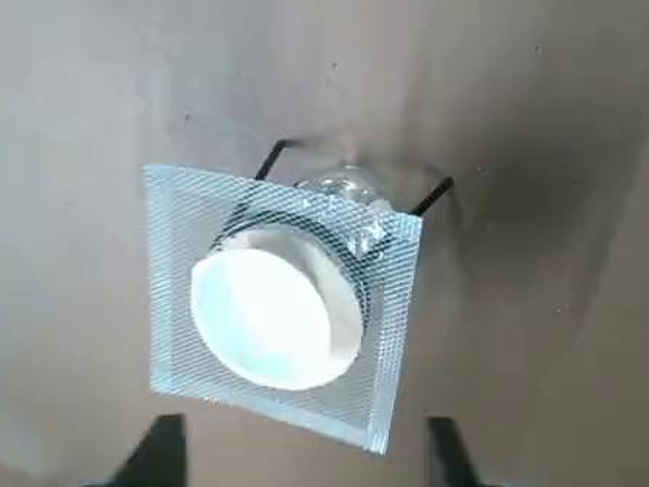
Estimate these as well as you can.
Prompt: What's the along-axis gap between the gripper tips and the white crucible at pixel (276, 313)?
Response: About 3.6 in along the axis.

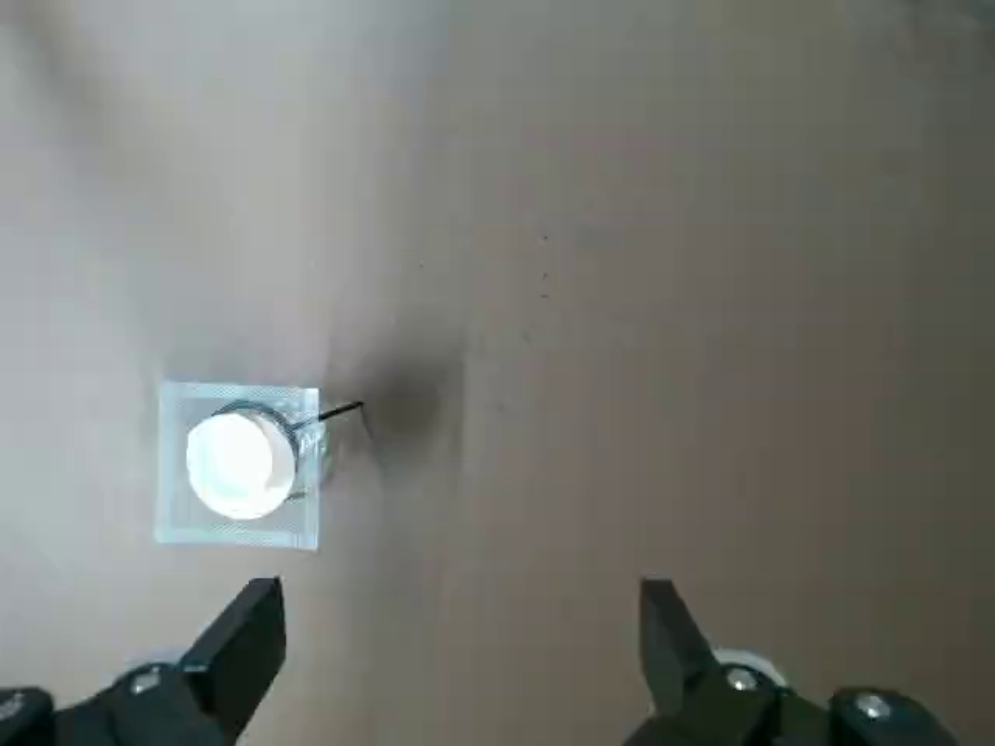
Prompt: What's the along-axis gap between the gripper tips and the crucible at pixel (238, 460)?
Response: About 11.5 in along the axis.

